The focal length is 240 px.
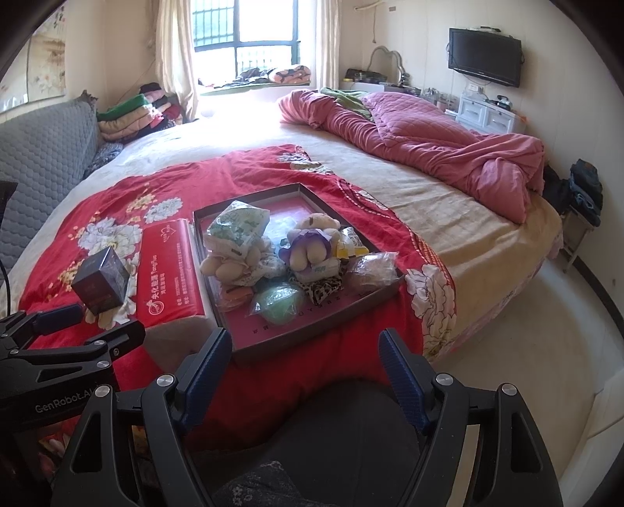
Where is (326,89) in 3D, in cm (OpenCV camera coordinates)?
(10.1, -94.7, 102.9)

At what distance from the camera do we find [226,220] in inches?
10.45

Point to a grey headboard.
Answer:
[43,156]

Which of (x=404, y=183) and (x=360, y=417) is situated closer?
(x=360, y=417)

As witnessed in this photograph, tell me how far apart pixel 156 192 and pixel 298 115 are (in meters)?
0.793

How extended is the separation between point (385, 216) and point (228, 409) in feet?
1.283

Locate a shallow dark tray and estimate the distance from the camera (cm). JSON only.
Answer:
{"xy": [312, 326], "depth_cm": 24.5}

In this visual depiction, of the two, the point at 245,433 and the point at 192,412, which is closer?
the point at 192,412

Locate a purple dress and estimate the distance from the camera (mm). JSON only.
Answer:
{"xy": [312, 242], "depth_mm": 251}

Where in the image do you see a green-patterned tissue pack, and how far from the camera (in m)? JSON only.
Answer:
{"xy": [238, 222], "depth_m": 0.270}

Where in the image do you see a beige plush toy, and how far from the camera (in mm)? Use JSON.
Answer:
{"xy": [226, 265], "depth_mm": 255}

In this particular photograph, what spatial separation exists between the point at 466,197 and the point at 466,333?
36.4 cm

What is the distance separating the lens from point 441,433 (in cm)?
4.8

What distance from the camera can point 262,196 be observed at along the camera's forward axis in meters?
0.455

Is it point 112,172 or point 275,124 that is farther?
point 275,124

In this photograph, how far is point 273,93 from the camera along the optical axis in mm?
2422

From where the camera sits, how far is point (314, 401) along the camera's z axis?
0.223 metres

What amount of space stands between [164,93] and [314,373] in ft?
9.407

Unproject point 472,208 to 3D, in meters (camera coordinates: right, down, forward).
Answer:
(0.406, -0.145, 0.482)

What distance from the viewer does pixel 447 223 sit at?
43.4 centimetres

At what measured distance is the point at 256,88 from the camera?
2313mm

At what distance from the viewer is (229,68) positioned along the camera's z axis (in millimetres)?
2426

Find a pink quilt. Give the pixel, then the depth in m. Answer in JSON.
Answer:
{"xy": [429, 137], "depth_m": 0.646}
